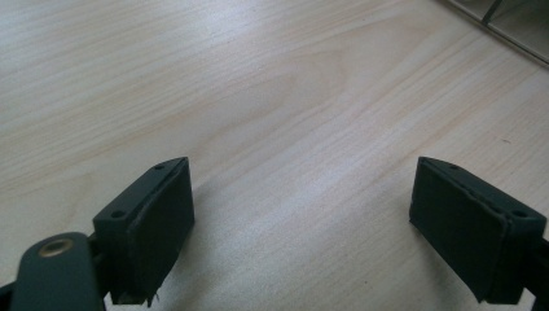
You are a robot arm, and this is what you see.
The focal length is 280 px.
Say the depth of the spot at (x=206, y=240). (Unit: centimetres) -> 10.0 centimetres.
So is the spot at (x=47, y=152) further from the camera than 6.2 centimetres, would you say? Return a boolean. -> True
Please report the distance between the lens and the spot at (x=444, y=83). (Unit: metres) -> 0.135 metres.
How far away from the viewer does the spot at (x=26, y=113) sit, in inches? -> 5.0 inches.
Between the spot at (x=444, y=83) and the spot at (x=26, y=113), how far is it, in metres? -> 0.195 metres.
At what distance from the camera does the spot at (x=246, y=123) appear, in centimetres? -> 12.3 centimetres.
